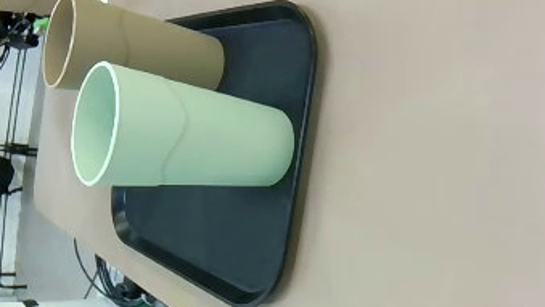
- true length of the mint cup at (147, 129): 17.0 cm.
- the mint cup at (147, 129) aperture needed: 7.2 cm.
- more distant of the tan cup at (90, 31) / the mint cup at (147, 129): The tan cup.
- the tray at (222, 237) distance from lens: 54.5 cm.
